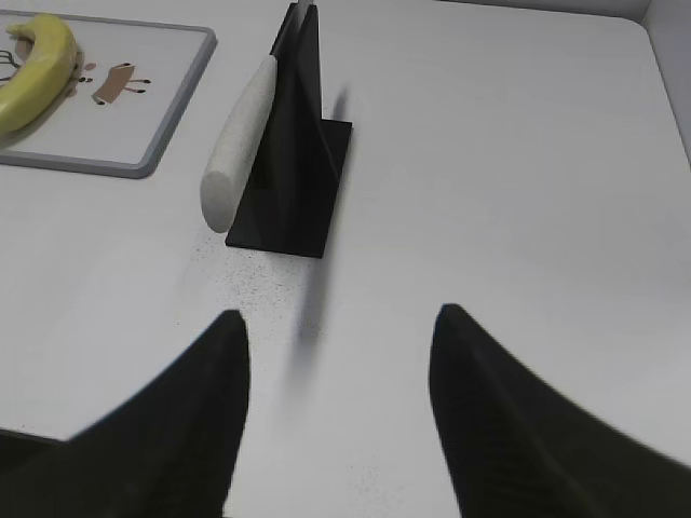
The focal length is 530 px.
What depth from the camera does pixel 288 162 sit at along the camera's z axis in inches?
15.08

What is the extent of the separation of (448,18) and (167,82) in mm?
324

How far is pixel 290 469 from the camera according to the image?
1.056ft

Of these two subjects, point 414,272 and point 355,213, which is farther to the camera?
point 355,213

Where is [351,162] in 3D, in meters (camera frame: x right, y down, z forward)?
(0.003, -0.069, 0.478)

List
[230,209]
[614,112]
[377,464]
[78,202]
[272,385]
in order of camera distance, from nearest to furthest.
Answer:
1. [230,209]
2. [377,464]
3. [272,385]
4. [78,202]
5. [614,112]

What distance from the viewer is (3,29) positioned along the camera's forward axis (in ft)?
1.951

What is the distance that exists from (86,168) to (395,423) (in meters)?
0.339

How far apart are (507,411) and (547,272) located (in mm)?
352

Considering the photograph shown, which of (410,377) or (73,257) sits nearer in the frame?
(410,377)

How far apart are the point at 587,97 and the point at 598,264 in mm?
207

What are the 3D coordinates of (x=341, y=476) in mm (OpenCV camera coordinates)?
(-4, 143, 320)

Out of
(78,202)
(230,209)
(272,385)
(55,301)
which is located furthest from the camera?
(78,202)

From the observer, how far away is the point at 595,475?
65 mm

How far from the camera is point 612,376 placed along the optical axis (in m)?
0.358

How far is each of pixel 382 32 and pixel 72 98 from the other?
0.331 metres

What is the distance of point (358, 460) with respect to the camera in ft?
1.066

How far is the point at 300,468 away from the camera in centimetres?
32.2

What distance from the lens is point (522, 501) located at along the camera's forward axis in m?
0.074

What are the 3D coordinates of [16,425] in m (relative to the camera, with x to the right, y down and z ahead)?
(-0.209, 0.118, 0.336)

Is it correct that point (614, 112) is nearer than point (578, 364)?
No

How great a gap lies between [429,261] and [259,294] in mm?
133

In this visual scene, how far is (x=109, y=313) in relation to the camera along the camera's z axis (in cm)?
38.5
